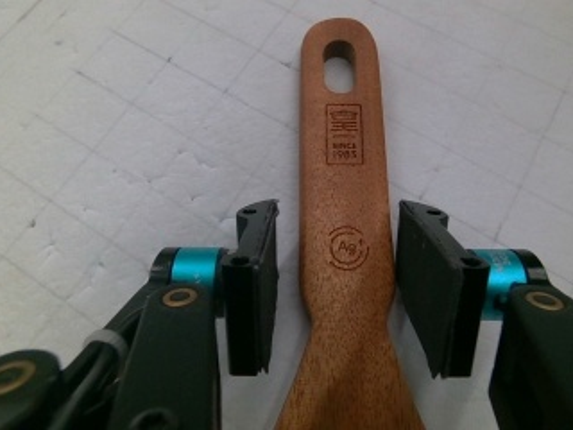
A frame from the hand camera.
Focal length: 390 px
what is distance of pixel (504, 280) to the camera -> 7.4 cm
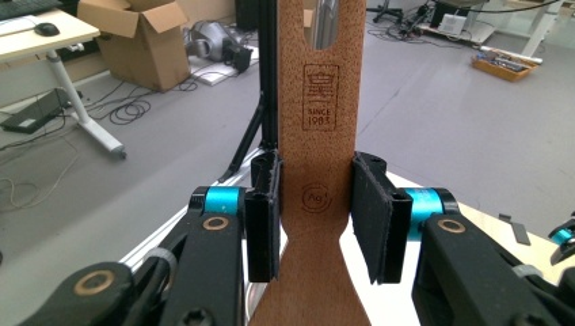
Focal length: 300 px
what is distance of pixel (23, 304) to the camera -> 99.3 cm
